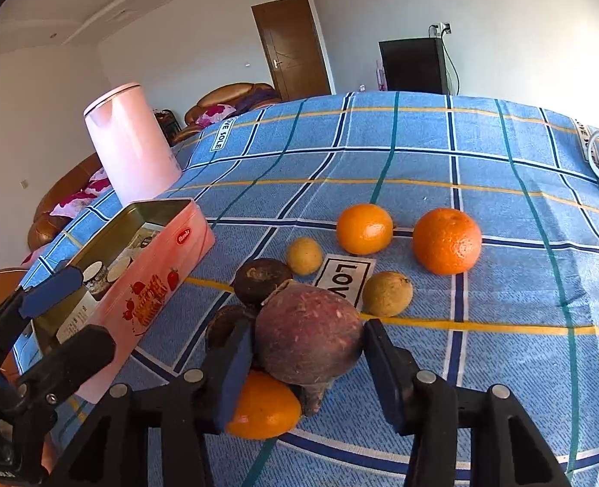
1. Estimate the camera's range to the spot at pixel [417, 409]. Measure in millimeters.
60 millimeters
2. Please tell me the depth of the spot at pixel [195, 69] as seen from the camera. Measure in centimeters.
326.0 centimeters
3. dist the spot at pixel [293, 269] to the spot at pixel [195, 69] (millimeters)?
4439 millimeters
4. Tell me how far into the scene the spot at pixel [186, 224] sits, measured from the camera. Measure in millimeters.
214 millimeters
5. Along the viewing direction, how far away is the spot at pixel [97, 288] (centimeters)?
21.6 centimeters
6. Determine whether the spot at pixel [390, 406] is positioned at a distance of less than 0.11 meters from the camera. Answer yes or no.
Yes
